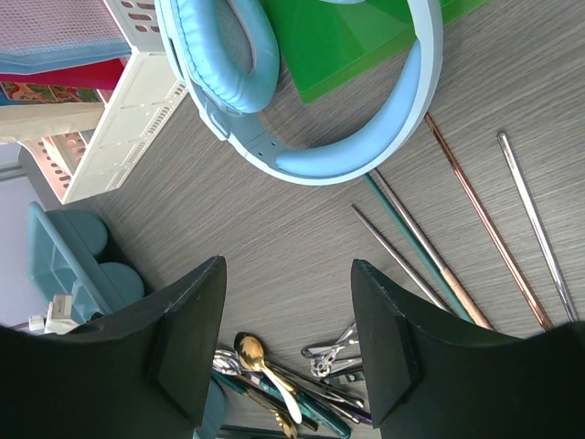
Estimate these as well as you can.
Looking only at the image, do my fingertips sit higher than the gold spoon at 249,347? Yes.
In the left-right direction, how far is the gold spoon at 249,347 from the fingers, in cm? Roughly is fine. 6 centimetres left.
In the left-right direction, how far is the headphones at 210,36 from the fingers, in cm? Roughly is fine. 5 centimetres left.
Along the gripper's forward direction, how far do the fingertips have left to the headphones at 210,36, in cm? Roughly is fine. 17 centimetres.
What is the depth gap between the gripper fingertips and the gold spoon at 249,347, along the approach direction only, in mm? 96 millimetres.
